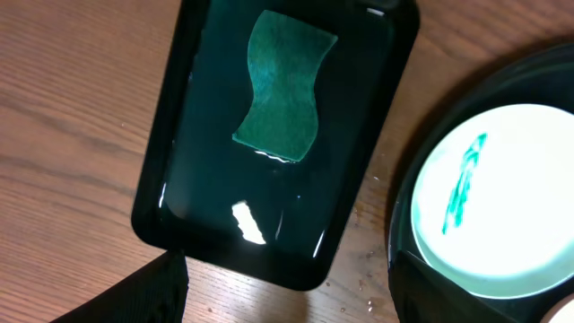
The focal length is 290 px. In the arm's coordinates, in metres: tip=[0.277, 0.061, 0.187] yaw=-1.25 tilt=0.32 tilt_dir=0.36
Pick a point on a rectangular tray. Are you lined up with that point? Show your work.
Rectangular tray: pixel (206, 174)
Spot straight below the gripper: (290, 170)
Offset right in the image: about -0.083 m
Offset up in the image: about -0.005 m
Image right, in the arm's axes = (cos(yaw), sin(yaw)) = (cos(-1.25), sin(-1.25)) = (0.315, -0.949)
Image up, in the arm's axes = (-sin(yaw), cos(yaw)) = (0.949, 0.315)
Move = offset right * image right + offset up * image up = -0.083 * (0.315, -0.949) + (-0.005) * (0.949, 0.315) = (-0.031, 0.077) m
Target = tip + move = (0.277, 0.061) + (-0.031, 0.077) = (0.246, 0.138) m
Distance to move = sqrt((-0.031)^2 + 0.077^2) = 0.083 m
Lined up (within 0.02 m)? 0.083 >= 0.02, so no
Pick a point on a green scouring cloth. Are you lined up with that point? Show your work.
Green scouring cloth: pixel (290, 45)
Spot straight below the gripper: (290, 170)
Offset right in the image: about -0.001 m
Offset up in the image: about 0.111 m
Image right, in the arm's axes = (cos(yaw), sin(yaw)) = (cos(-1.25), sin(-1.25)) = (0.315, -0.949)
Image up, in the arm's axes = (-sin(yaw), cos(yaw)) = (0.949, 0.315)
Move = offset right * image right + offset up * image up = -0.001 * (0.315, -0.949) + 0.111 * (0.949, 0.315) = (0.105, 0.036) m
Target = tip + move = (0.277, 0.061) + (0.105, 0.036) = (0.382, 0.097) m
Distance to move = sqrt(0.105^2 + 0.036^2) = 0.111 m
Lined up (within 0.02 m)? 0.111 >= 0.02, so no
